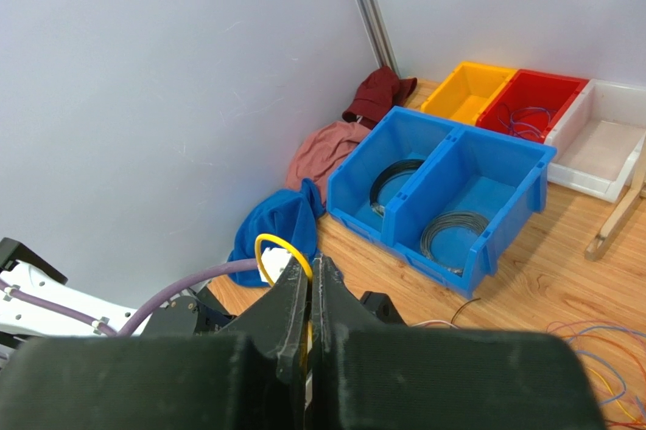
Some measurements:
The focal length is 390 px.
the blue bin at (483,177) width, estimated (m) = 0.17
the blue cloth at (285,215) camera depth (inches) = 31
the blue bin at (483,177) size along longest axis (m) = 0.25
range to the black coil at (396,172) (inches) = 32
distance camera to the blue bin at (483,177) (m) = 0.71
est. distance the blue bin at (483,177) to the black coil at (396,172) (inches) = 7
